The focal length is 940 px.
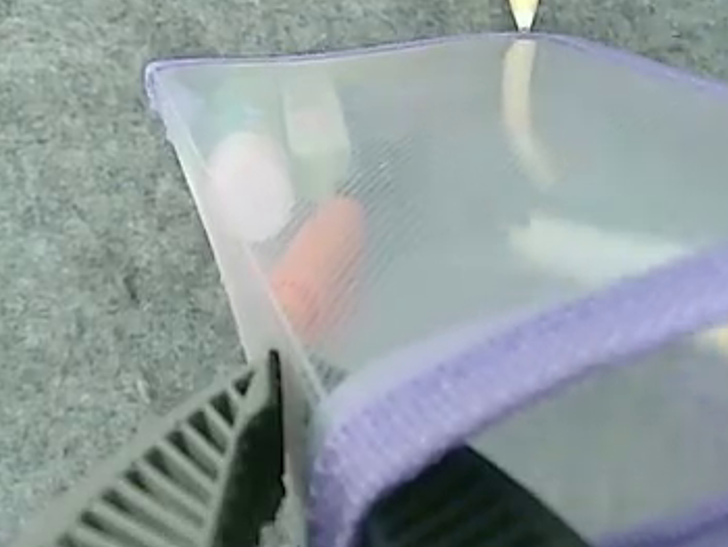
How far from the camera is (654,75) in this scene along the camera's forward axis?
0.979ft

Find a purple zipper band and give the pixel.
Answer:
[573,323]

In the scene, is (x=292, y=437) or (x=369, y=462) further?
(x=292, y=437)

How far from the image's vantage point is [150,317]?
0.272 meters

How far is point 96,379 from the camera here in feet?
0.873

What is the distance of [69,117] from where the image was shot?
281mm

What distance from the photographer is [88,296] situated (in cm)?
27.1

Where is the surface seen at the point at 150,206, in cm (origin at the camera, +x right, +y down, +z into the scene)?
(-6.4, -2.0, 27.9)

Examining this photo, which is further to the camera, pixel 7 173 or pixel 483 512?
pixel 7 173

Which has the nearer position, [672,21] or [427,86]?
[427,86]

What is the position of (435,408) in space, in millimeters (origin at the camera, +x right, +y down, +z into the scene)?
(8, 14, 102)

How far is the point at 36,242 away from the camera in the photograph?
10.70 inches

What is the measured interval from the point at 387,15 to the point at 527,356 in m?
0.223

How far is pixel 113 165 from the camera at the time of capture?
28.0 centimetres

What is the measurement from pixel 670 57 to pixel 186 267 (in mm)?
175

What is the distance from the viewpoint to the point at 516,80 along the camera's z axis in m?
0.274

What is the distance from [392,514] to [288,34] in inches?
8.72

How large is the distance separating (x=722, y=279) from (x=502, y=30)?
225 mm
